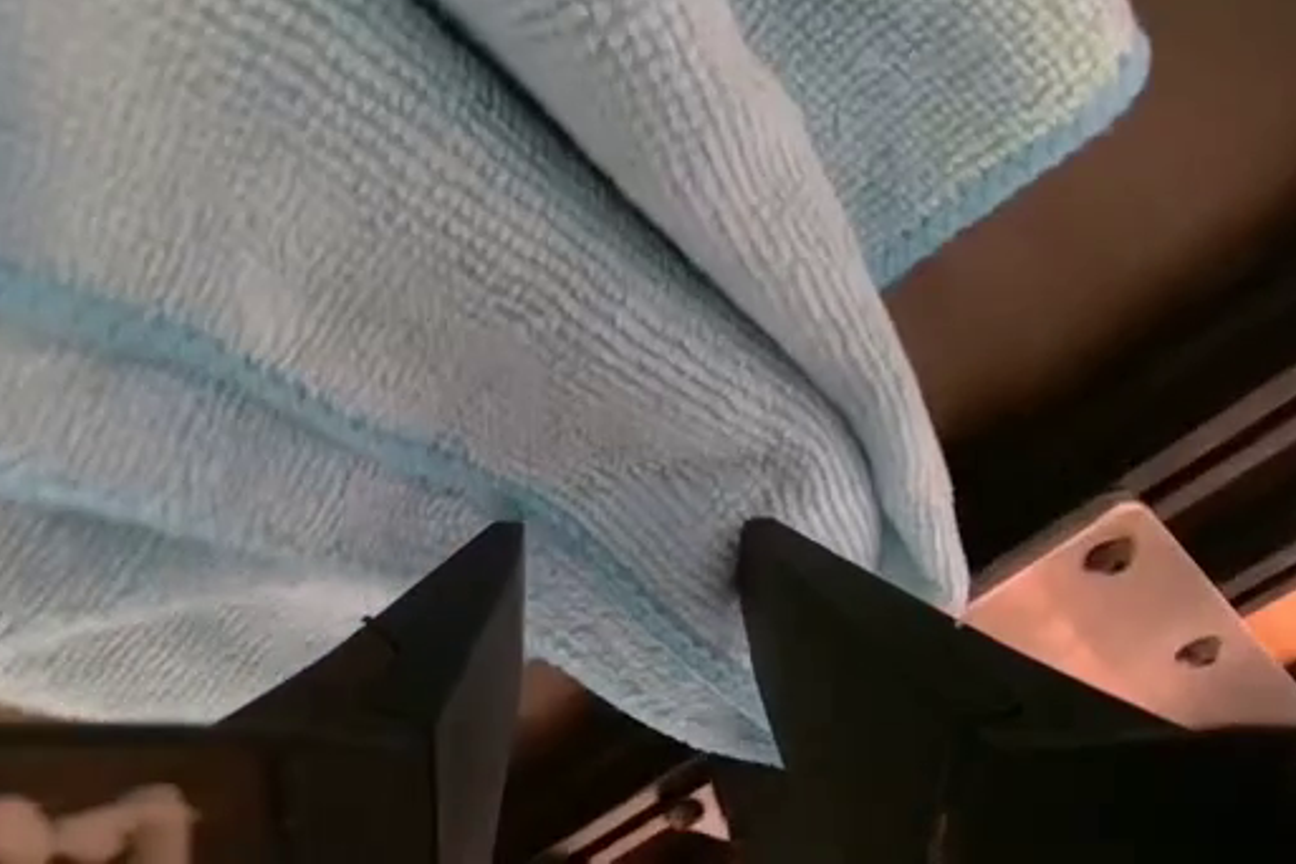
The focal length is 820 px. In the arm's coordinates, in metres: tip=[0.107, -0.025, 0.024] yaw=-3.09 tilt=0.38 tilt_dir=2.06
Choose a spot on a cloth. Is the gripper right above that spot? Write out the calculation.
Cloth: pixel (630, 562)
Where the gripper would land: (628, 550)
Gap right in the picture ≈ 0.001 m
Gap up in the picture ≈ -0.002 m
Picture right, in the arm's axes = (cos(yaw), sin(yaw)) = (cos(-3.09), sin(-3.09)) = (-0.999, -0.052)
Picture up, in the arm's axes = (-sin(yaw), cos(yaw)) = (0.052, -0.999)
Move = gap right × picture right + gap up × picture up = 0.001 × (-0.999, -0.052) + (-0.002) × (0.052, -0.999) = (-0.001, 0.002) m
New position = tip + move = (0.107, -0.025) + (-0.001, 0.002) = (0.106, -0.023) m
Length of the move = √((-0.001)² + 0.002²) = 0.002 m
Lined up (within 0.02 m)? 0.002 < 0.02, so yes
